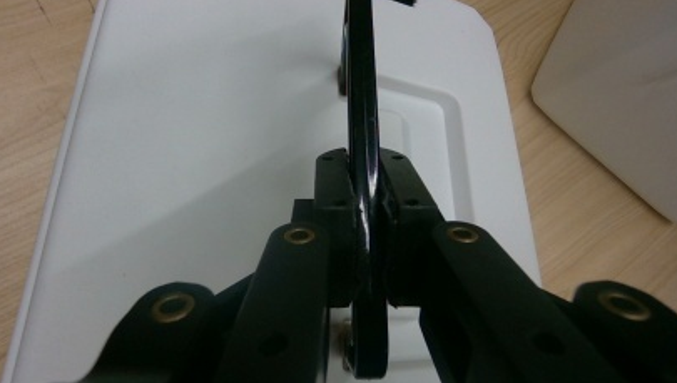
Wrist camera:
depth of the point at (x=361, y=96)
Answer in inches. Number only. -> 4.1
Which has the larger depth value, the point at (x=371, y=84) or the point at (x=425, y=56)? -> point at (x=425, y=56)
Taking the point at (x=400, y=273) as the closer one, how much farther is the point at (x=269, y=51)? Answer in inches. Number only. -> 4.3
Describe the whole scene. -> A black gripper with brass-coloured rings at its joints reaches in from the bottom of the view, with a thin, glossy black object between its jaws. Beneath it is a large white item with rounded corners and a recessed outline, lying on a light wood-grain surface. Part of another pale item is visible at the right.
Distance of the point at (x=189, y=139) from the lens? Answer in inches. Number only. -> 6.9
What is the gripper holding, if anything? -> A thin, glossy black object
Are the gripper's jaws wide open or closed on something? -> Closed on something
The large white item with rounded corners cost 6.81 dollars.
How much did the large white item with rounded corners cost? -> The large white item cost 6.81 dollars.
